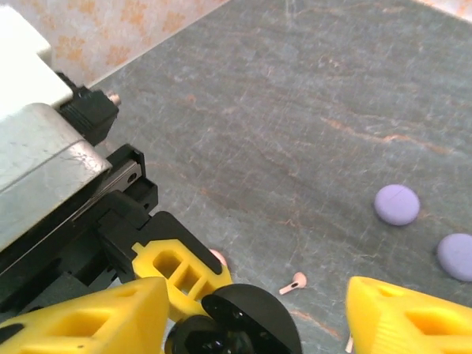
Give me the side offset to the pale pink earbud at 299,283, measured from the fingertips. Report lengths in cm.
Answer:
Right 4.6 cm.
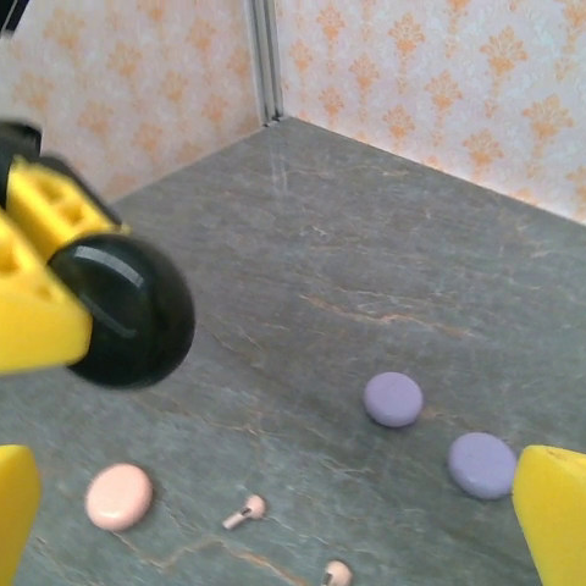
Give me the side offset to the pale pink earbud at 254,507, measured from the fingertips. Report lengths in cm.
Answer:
Left 1.5 cm.
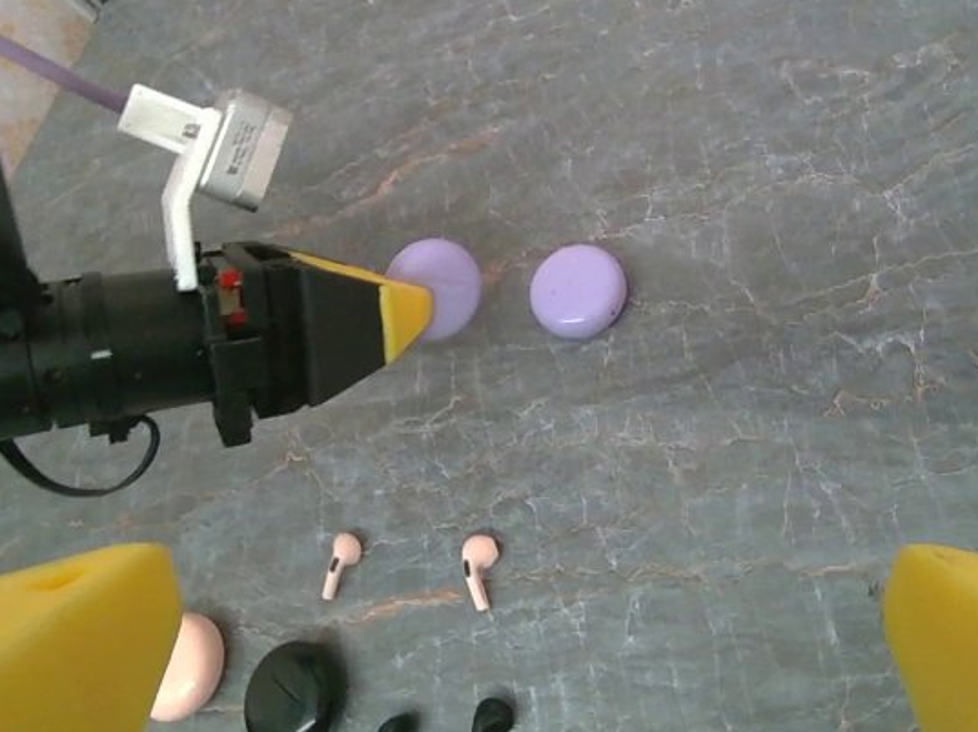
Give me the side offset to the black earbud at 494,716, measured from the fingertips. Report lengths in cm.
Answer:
Left 1.4 cm.
